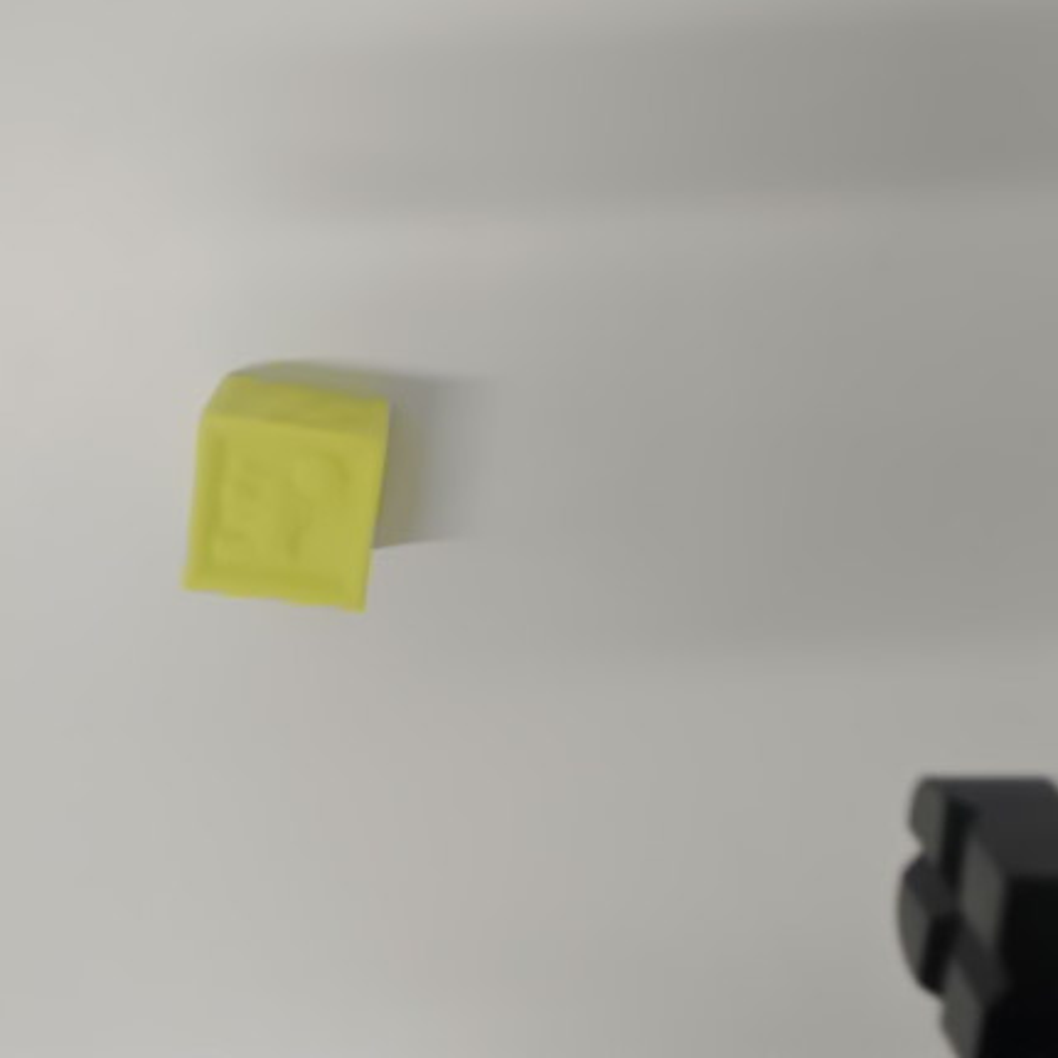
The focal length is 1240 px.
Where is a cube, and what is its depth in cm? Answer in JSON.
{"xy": [291, 468], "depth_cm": 35.9}
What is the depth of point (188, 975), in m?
0.46
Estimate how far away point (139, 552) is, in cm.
41.6
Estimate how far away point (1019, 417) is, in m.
0.41
